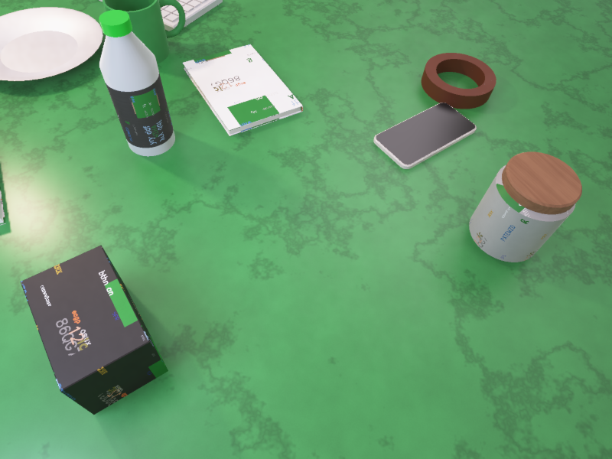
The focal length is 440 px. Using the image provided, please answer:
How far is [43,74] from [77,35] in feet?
0.38

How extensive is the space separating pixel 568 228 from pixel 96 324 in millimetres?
539

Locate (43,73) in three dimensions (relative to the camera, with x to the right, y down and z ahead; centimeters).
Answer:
(-38.9, -23.2, 65.1)

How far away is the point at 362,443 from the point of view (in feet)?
1.29

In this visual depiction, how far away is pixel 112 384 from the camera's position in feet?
1.22

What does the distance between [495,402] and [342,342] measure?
0.15 m

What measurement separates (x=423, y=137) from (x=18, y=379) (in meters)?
0.55

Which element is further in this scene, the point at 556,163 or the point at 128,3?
the point at 128,3

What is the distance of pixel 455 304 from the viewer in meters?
0.48

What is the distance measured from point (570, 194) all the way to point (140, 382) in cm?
45.1

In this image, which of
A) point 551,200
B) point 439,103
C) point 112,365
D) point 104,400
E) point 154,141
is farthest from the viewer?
point 439,103

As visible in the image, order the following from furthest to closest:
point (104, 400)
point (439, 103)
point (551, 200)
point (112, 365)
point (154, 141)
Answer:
point (439, 103), point (154, 141), point (551, 200), point (104, 400), point (112, 365)

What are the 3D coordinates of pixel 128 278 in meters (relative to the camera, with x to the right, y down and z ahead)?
(-0.192, 0.053, 0.474)

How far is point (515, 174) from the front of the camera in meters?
0.45

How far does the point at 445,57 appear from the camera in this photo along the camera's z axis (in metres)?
0.71

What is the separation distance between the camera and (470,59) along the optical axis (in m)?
0.71

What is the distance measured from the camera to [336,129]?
0.63 metres

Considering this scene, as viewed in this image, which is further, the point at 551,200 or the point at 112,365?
the point at 551,200

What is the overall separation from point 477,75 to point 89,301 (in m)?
0.64

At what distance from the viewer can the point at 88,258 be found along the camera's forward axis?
0.40m

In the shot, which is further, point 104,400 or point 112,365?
point 104,400

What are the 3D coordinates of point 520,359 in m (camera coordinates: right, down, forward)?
(0.218, 0.132, 0.447)

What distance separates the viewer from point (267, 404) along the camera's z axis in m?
0.41
